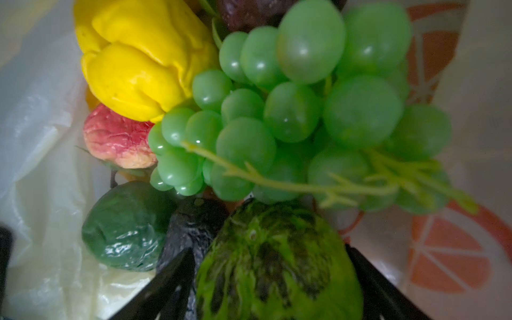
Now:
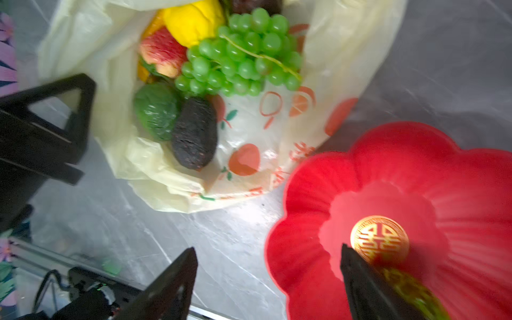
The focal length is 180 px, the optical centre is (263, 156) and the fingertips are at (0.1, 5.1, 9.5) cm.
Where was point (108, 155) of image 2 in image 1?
out of view
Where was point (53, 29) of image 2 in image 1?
out of view
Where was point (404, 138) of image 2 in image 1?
out of view
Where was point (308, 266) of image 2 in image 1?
out of view
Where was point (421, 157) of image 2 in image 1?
out of view
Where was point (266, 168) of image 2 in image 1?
out of view
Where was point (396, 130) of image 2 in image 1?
out of view
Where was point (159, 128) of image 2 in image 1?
[136, 267]
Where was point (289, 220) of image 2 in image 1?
out of view
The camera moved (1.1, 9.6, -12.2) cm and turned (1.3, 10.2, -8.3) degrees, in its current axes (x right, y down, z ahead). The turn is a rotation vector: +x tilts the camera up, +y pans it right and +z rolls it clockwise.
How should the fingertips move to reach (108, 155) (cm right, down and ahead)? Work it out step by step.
Same point in image 1: out of view, so can't triangulate
Depth ≈ 21.6 cm
Right of the camera = (x - centre x) × depth / focal length = (108 - 263) × 21.6 / 180 = -18.6 cm
Down from the camera = (y - centre y) × depth / focal length = (155 - 156) × 21.6 / 180 = -0.1 cm
From the fingertips = (right, down, depth) - fingertips = (-18.6, -0.1, 21.6) - (0.1, 5.1, 9.5) = (-18.7, -5.2, 12.1) cm
Between the fingers? no
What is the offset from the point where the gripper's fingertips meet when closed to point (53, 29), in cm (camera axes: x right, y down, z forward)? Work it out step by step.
Same point in image 1: out of view, so can't triangulate
Depth ≈ 15.9 cm
Right of the camera ≈ -18.7 cm
Down from the camera ≈ -10.4 cm
From the fingertips = (right, down, depth) - fingertips = (-18.7, -10.4, 15.9) - (0.1, 5.1, 9.5) = (-18.8, -15.5, 6.4) cm
Between the fingers? no
